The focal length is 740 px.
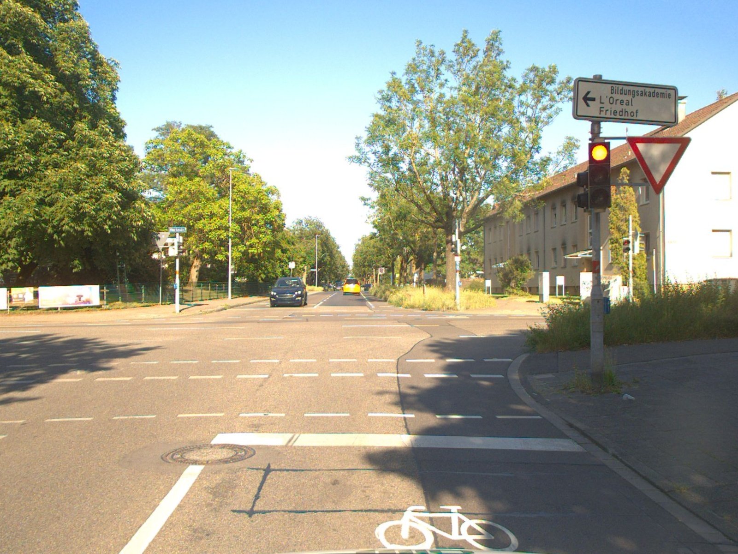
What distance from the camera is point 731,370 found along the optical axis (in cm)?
1009

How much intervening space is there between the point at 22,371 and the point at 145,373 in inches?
92.0

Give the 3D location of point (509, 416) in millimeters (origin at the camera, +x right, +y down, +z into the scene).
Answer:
(1543, 1459, 8175)

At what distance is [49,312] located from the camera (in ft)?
101

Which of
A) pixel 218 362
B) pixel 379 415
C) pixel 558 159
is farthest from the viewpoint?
pixel 558 159

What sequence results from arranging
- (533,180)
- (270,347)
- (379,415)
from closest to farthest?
(379,415) → (270,347) → (533,180)

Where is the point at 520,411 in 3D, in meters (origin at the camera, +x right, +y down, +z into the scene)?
(1.75, 1.47, 8.56)

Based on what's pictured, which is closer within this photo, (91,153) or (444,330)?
(444,330)

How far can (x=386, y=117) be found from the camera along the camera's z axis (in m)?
36.7

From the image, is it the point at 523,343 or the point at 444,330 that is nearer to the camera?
the point at 523,343

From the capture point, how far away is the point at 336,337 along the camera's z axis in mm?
18469

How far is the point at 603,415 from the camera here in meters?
8.06

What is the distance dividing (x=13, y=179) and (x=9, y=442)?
86.4ft

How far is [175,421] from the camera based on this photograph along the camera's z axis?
7.74m

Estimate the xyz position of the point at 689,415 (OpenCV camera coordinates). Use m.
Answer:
(3.36, 1.38, 7.77)

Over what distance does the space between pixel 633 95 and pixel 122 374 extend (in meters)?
8.49

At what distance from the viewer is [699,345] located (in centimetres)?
1251

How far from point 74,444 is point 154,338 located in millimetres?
12462

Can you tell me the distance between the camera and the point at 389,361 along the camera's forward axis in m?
13.1

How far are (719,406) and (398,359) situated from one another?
6.15 m

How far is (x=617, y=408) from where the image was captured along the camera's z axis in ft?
28.2

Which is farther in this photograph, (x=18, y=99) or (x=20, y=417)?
(x=18, y=99)

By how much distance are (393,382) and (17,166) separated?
948 inches
